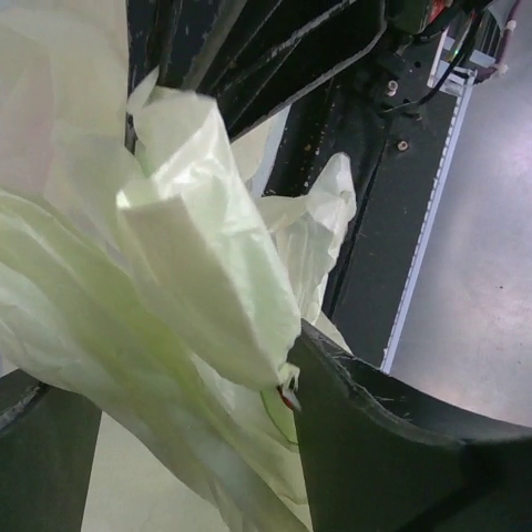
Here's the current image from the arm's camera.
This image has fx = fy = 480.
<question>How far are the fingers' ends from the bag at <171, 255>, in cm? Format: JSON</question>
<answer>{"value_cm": 6.9}</answer>
